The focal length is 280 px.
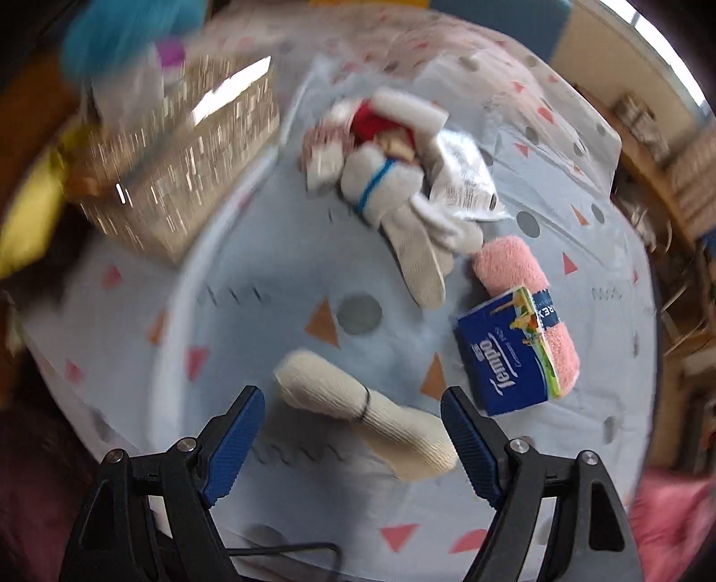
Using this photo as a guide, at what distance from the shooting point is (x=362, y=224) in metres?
0.208

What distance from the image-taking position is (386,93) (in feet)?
0.523

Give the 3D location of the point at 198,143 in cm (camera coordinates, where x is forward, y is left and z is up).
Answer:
(12.5, 9.4, 10.4)

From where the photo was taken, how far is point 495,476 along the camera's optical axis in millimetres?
61

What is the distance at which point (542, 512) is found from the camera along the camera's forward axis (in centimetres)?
14.6

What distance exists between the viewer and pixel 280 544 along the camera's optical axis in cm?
13.5

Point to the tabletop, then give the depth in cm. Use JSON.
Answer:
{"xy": [251, 314], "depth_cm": 18.2}

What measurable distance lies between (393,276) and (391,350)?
0.054 metres

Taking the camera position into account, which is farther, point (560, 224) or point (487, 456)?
point (560, 224)

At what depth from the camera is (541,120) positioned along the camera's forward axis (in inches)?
10.38

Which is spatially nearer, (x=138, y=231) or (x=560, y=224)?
(x=138, y=231)

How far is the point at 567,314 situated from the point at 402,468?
0.205 m

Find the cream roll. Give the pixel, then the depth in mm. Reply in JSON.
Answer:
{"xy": [363, 419], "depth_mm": 134}

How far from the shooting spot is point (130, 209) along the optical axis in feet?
0.347

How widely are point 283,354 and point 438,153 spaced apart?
20.3cm

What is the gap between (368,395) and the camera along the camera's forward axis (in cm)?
13.9

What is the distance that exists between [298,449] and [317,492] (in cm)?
3.3

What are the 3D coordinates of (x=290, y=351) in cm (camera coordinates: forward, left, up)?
(17.7, 4.0, -2.5)

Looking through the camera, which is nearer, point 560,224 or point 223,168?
point 223,168
